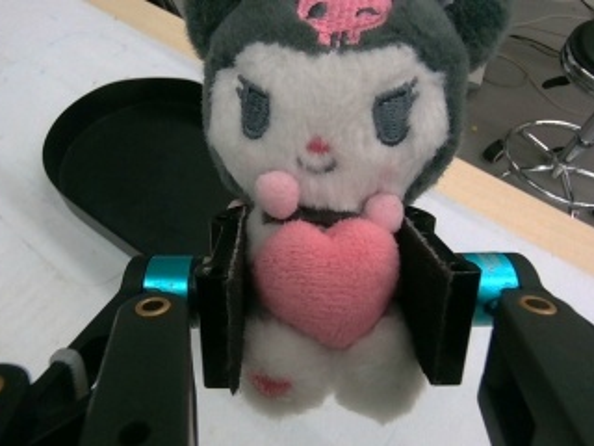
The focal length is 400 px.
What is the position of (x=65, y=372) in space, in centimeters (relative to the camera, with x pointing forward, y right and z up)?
(6.2, -3.7, -2.4)

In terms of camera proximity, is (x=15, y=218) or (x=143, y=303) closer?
(x=143, y=303)

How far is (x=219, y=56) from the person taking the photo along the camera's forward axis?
83 millimetres

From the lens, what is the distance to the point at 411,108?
3.26 inches

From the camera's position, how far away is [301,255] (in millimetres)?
84

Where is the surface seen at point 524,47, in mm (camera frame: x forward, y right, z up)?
(1724, 950, 735)

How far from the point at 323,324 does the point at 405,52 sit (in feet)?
0.185

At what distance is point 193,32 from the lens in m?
0.090

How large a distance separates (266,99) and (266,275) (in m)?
0.037

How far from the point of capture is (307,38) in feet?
0.256

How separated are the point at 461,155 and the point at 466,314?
1.370 meters

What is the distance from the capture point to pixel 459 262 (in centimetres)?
7.7

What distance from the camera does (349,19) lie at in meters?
0.078

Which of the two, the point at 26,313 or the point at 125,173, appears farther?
the point at 125,173

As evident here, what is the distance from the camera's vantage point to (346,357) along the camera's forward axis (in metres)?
0.088

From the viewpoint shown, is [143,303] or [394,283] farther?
[394,283]

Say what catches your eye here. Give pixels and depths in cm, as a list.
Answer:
- small plush doll (327, 186): 8.8 cm
